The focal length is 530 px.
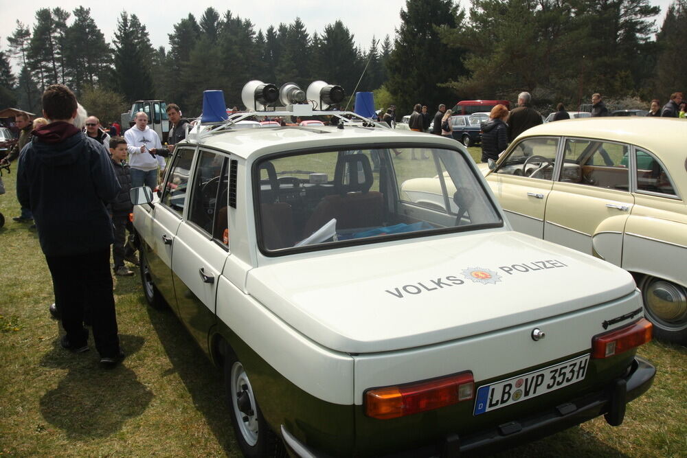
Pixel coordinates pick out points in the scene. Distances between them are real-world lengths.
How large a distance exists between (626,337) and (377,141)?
1637 mm

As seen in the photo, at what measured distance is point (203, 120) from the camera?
435 cm

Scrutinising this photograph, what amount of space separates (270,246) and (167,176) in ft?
6.73

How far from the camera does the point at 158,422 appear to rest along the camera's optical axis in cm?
324

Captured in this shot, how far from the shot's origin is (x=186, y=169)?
3857 millimetres

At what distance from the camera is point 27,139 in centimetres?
836

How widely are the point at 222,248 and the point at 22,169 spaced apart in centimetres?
173

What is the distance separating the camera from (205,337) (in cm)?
309

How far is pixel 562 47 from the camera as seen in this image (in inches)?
1480

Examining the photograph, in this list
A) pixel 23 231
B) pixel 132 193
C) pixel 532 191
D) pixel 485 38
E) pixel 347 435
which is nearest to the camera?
pixel 347 435

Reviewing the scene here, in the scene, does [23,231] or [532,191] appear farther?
[23,231]

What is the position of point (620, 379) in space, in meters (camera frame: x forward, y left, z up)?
(2.47, -1.29, -0.70)

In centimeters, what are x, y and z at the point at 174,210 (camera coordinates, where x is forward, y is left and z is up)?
(388, 123, 14)

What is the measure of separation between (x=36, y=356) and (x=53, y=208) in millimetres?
1380

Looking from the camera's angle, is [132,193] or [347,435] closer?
[347,435]

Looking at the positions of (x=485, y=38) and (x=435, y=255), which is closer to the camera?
(x=435, y=255)

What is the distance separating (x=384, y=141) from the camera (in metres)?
3.12

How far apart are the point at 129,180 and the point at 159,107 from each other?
97.4 feet

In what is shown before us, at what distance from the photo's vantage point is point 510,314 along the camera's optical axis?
2.05 m

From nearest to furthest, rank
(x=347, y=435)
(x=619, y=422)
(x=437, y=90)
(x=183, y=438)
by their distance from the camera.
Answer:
(x=347, y=435), (x=619, y=422), (x=183, y=438), (x=437, y=90)

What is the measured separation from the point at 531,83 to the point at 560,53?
2771mm

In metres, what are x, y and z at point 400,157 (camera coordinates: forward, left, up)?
(3.35, -0.36, 0.45)

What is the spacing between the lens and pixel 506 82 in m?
39.1
